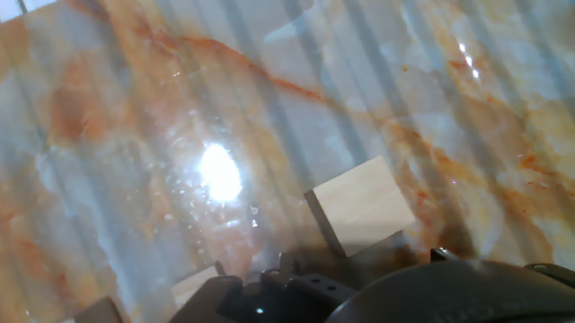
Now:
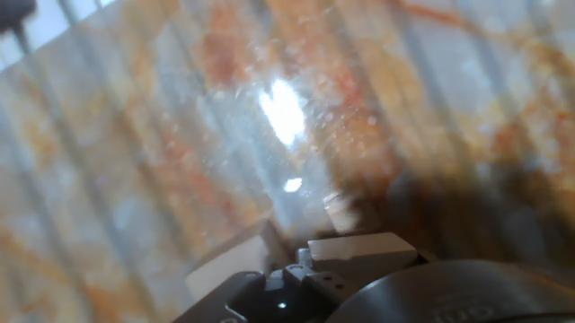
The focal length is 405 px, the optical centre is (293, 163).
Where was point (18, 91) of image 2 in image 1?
out of view
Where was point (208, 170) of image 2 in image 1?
[41, 237]
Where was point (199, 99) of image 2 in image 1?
[39, 156]
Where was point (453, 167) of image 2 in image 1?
[315, 242]
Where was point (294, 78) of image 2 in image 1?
[151, 140]
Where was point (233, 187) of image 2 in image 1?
[68, 258]
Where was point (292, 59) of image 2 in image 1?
[150, 121]
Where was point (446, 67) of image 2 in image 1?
[310, 140]
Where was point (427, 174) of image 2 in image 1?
[288, 249]
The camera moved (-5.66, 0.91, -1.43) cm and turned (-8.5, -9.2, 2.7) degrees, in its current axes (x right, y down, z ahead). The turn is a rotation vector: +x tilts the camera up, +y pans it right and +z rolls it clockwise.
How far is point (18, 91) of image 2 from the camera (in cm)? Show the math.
Match in image 1: out of view, so can't triangulate
Estimated depth ≈ 32.7 cm
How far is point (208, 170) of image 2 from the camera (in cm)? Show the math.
Match in image 1: (41, 237)
Lens distortion: small
Without the rotation = (41, 237) rotated by (8.5, 9.2, -2.7) degrees = (129, 182)
Parallax in x = 129 − 208 = -79 px
Pixels from centre = 129 − 293 = -164 px
Depth = (focal length × move right − pixels from centre × move ahead) / parallax = (405 × (-5.66) − (-164) × (-1.43)) / (-79) = (-2292.3 − 234.52) / (-79) = -2526.82 / (-79) = 32.0 cm
